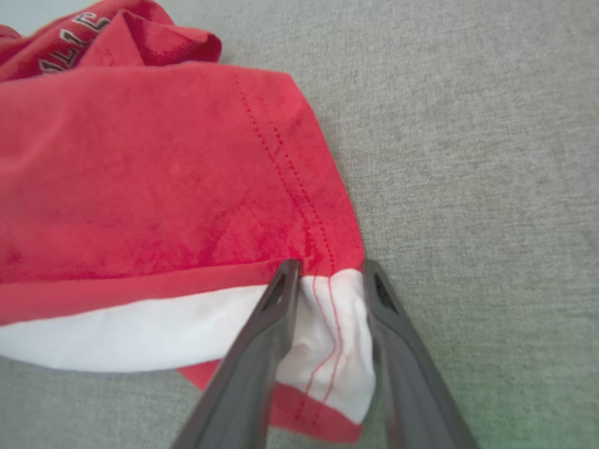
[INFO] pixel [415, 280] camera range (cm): 9.1
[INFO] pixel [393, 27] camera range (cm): 13.1
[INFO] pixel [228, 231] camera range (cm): 12.4
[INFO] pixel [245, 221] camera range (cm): 12.2
